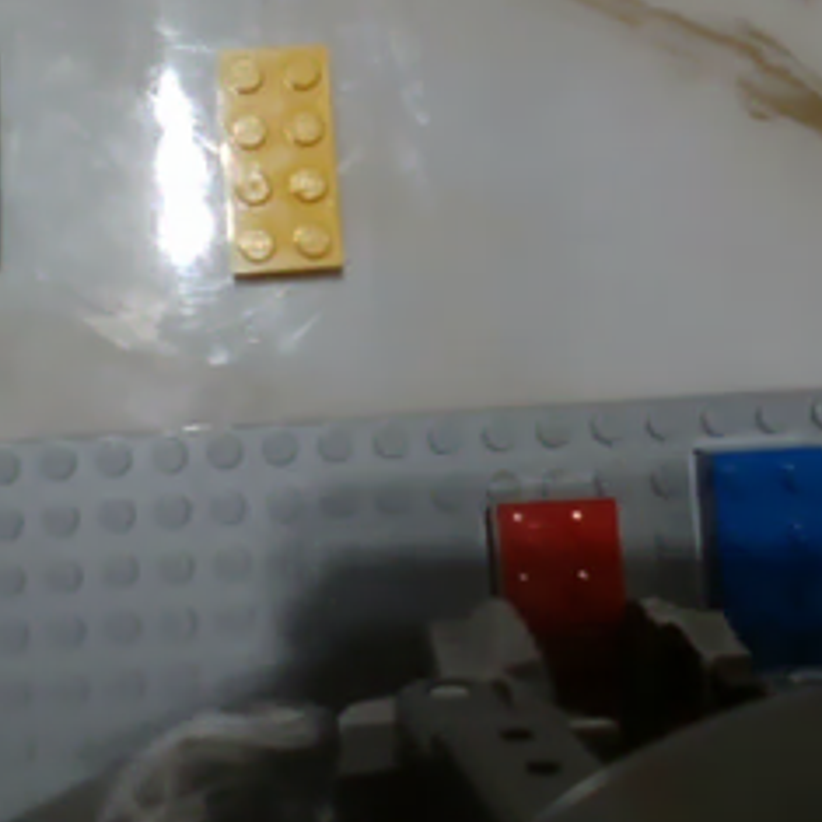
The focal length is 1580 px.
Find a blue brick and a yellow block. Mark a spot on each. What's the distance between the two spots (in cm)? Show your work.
Blue brick: at (760, 484), depth ~ 22.1 cm
Yellow block: at (281, 145), depth ~ 22.6 cm
Gap across the image ~ 8.2 cm
Depth gap = 22.6 - 22.1 = 0.5 cm
Straight-line distance = sqrt(gap across the image**2 + depth gap**2) = sqrt(8.2**2 + 0.5**2) = 8.2 cm
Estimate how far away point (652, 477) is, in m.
0.228
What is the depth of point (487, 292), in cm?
23.2
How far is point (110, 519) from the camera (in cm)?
22.5
